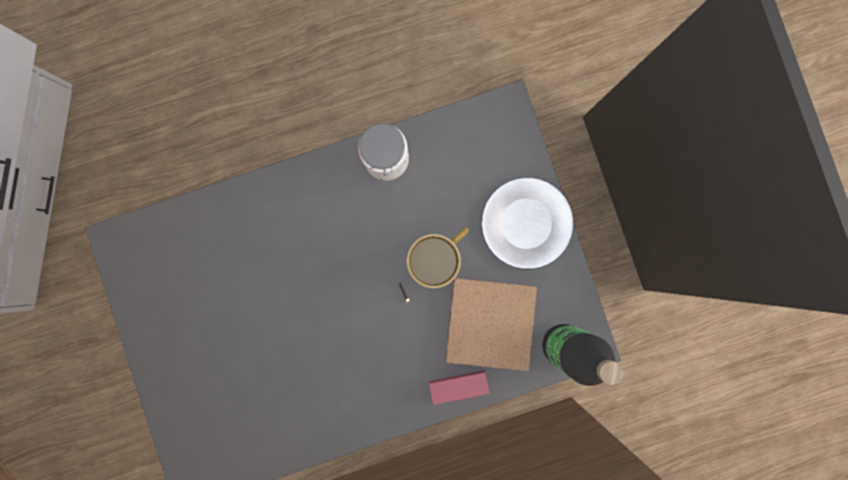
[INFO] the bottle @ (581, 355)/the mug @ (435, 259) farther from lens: the mug
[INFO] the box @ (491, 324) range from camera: 114.5 centimetres
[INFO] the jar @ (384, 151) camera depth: 105.0 centimetres
